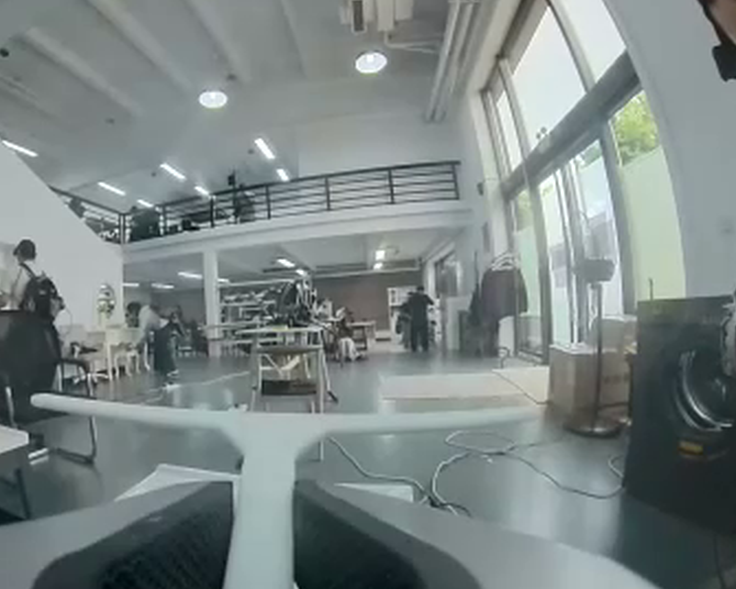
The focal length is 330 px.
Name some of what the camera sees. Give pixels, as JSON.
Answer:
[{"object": "white T-shaped plastic squeegee", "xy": [297, 425]}]

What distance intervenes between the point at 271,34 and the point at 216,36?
973 mm

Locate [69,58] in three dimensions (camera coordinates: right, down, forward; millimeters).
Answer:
(-4785, -4390, 3639)

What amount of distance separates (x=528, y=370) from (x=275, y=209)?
5.324 meters

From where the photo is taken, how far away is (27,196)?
2804 mm

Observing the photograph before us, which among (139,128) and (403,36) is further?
(139,128)

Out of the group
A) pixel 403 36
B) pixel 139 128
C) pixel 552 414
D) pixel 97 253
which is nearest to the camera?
pixel 552 414

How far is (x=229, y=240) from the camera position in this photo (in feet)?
20.345

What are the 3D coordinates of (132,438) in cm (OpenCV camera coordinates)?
(-164.3, 105.1, 186.0)

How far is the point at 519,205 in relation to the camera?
4.927 metres

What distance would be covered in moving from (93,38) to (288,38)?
3.463 metres

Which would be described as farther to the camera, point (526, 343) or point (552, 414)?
point (526, 343)

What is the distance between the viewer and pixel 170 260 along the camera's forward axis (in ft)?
20.089

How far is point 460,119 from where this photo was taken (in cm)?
588.4

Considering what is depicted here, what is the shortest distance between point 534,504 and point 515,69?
16.816 feet

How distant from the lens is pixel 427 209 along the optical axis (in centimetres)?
614.5

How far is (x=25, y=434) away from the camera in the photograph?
712mm

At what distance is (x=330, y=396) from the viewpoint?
3.190 meters
